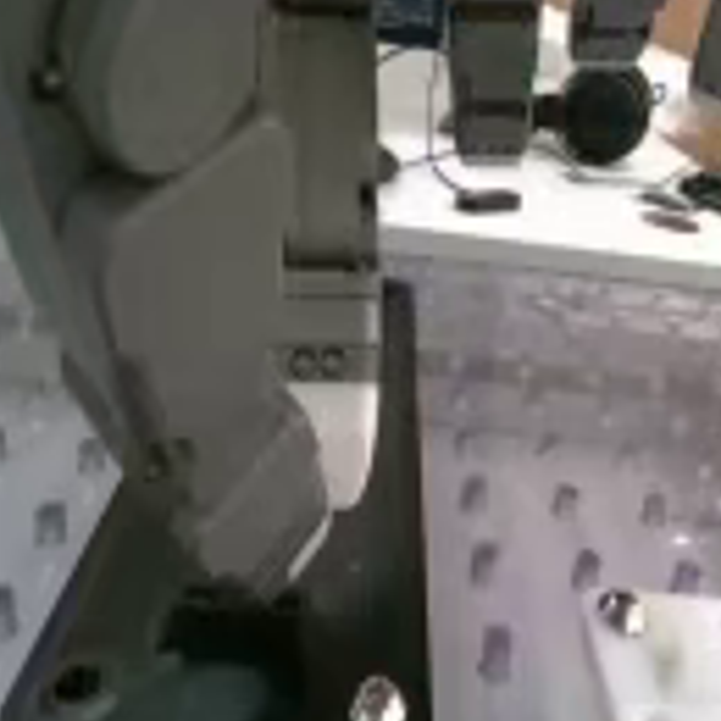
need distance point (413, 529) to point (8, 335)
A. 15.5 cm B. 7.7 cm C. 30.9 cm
A
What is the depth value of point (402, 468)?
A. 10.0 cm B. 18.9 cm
B
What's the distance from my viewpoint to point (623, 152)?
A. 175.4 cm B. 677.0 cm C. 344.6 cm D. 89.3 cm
D
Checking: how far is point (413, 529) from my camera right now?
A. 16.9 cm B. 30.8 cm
A
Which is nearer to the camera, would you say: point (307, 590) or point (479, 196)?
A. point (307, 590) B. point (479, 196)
A
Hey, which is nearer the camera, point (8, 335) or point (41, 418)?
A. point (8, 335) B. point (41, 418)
B
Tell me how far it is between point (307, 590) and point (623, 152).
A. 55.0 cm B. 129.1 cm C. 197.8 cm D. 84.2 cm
D
